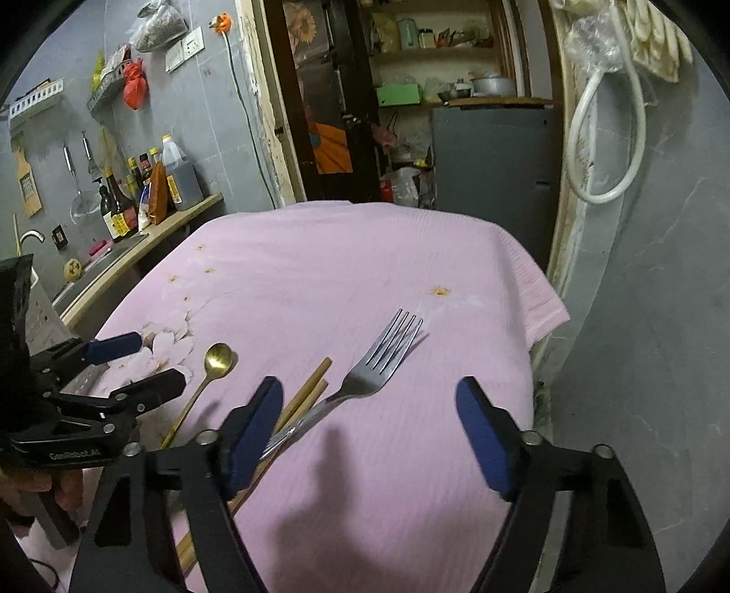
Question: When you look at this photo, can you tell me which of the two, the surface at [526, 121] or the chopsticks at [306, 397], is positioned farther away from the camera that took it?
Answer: The surface at [526, 121] is further.

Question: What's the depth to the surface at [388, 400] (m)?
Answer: Depth: 0.157 metres.

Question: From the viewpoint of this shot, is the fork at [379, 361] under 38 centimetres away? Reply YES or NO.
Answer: YES

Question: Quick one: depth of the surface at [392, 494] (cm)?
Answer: About 11.3 centimetres.

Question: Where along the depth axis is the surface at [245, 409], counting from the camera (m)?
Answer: The depth is 0.084 metres.

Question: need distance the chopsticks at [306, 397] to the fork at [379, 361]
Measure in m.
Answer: Roughly 0.052 metres.

